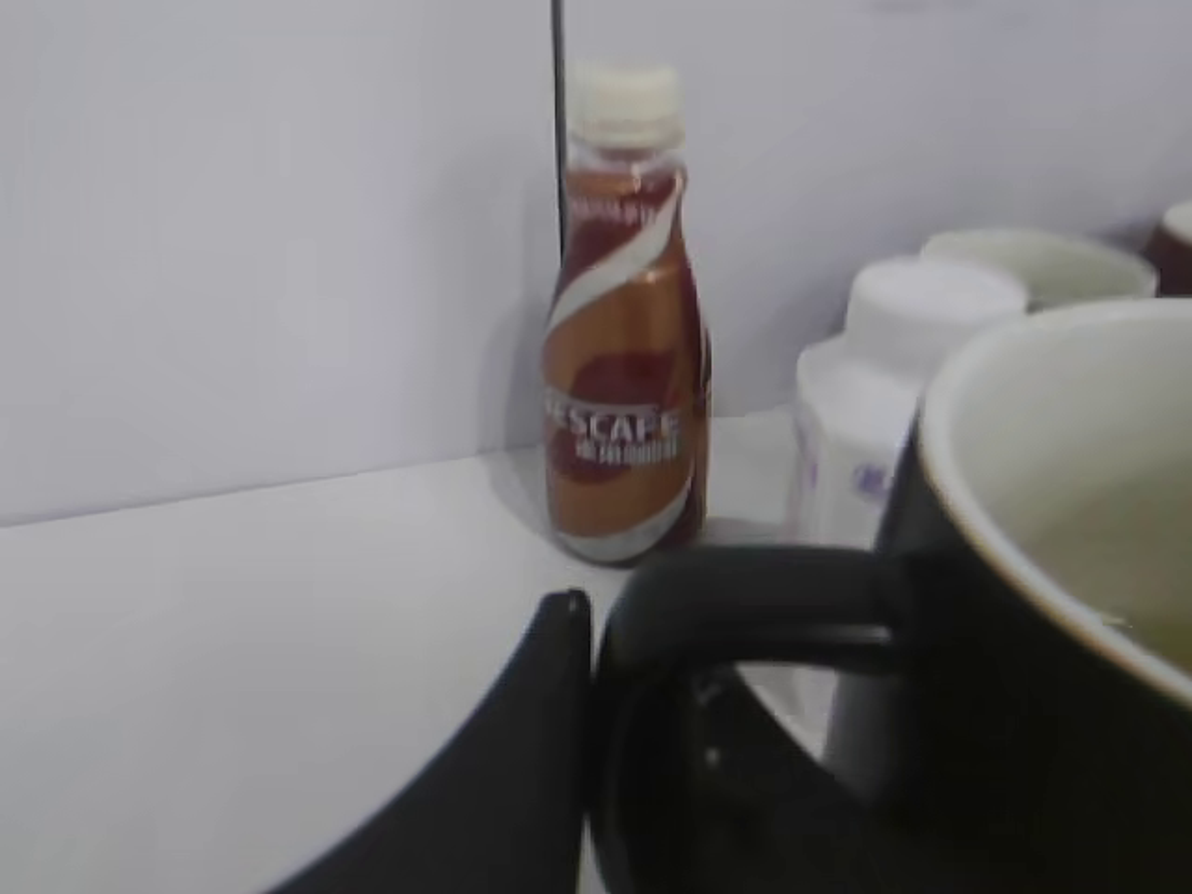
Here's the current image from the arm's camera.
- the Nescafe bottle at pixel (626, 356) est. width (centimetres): 5
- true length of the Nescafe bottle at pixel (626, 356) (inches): 6
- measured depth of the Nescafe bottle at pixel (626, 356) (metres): 0.28
